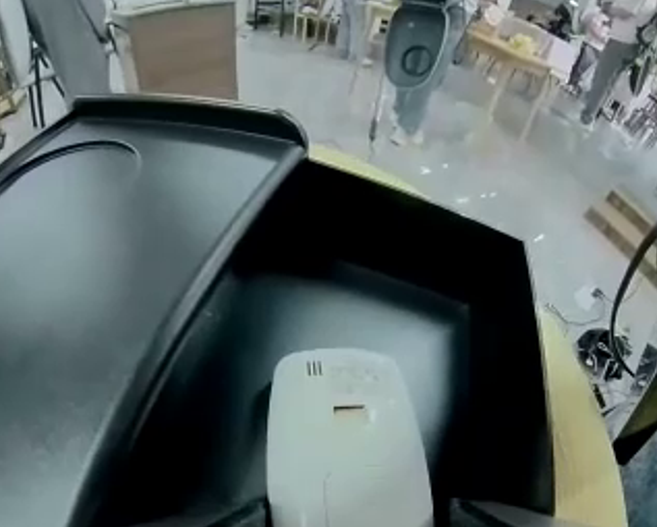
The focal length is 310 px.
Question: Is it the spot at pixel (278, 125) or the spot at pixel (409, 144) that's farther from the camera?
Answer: spot at pixel (409, 144)

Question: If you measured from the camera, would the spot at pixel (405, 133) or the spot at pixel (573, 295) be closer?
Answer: spot at pixel (573, 295)

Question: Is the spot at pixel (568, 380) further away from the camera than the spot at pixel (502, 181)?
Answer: no

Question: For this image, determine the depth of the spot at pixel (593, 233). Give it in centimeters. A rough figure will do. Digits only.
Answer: 163

